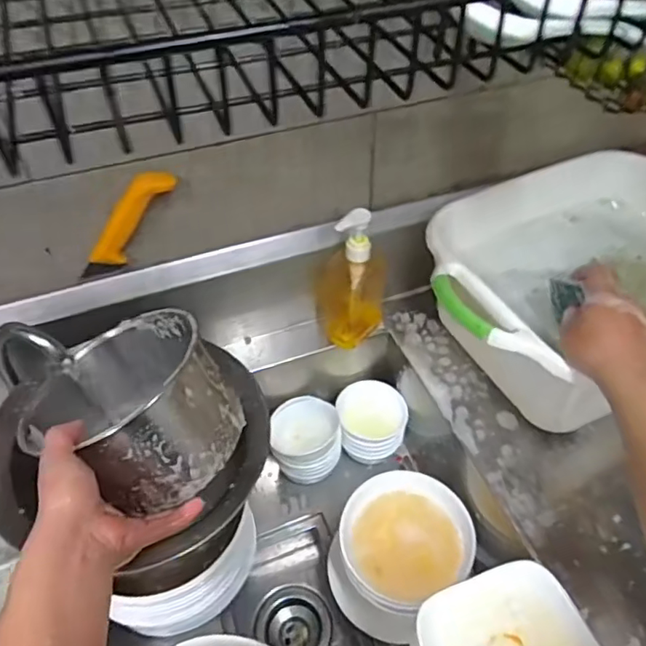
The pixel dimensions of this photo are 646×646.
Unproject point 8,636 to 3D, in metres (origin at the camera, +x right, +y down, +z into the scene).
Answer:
(-0.197, 0.197, 0.353)

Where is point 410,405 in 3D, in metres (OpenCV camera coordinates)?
(0.137, 0.129, 0.878)

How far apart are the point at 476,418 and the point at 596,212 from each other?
369mm

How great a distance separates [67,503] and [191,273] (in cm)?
39.9

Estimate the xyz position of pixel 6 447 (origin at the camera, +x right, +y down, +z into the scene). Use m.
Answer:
(-0.329, 0.130, 0.586)

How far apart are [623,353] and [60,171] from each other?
1.976 feet

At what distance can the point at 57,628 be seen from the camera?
361 millimetres

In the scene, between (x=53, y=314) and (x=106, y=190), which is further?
(x=53, y=314)

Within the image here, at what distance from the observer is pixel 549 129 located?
32.45 inches

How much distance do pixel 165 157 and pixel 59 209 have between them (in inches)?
5.34

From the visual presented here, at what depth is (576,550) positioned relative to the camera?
647mm

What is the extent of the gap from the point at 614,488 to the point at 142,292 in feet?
2.144

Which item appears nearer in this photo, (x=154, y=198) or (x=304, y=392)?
(x=154, y=198)

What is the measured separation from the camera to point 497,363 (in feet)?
2.500

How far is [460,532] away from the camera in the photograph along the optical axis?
2.473 ft

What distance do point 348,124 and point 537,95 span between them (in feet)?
0.860

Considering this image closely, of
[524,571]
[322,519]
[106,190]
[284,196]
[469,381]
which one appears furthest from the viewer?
[322,519]

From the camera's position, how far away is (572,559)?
0.643 meters

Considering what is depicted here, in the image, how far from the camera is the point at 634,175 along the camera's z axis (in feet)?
2.661

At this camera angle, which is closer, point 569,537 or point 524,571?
point 524,571

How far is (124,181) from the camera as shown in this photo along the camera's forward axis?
2.065ft

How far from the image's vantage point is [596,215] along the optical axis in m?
0.848

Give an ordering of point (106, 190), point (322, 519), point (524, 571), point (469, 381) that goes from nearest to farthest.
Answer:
point (524, 571) → point (106, 190) → point (469, 381) → point (322, 519)
